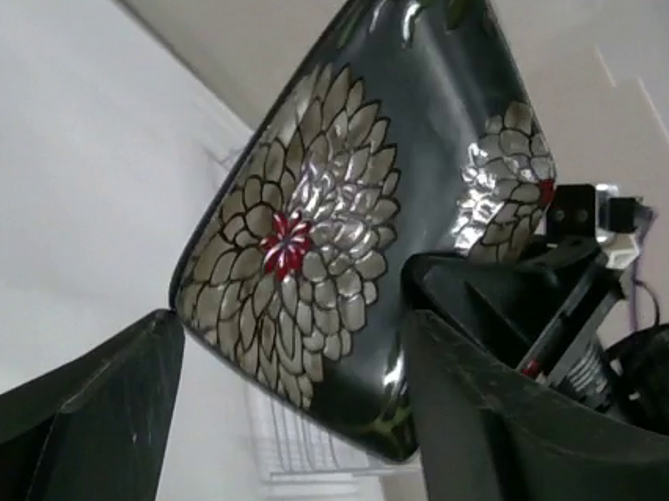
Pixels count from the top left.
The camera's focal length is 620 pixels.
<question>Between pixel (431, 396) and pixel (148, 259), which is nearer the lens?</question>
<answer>pixel (431, 396)</answer>
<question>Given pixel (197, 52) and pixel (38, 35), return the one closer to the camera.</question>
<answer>pixel (38, 35)</answer>
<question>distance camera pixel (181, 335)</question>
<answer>15.3 centimeters</answer>
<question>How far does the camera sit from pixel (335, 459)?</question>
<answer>73.4 centimeters</answer>
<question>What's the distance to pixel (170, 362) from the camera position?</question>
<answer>14.1 centimeters</answer>
